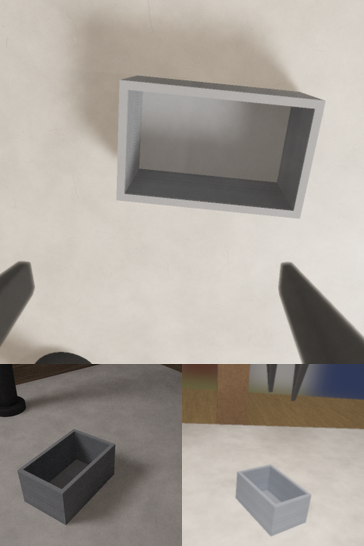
the bin at [215, 145] / the point at [92, 222] distance	154 mm
the bin at [215, 145] depth (from camera)	337 mm
the point at [103, 201] vs the point at [345, 85] closest	the point at [345, 85]
the point at [76, 244] range from camera	386 mm
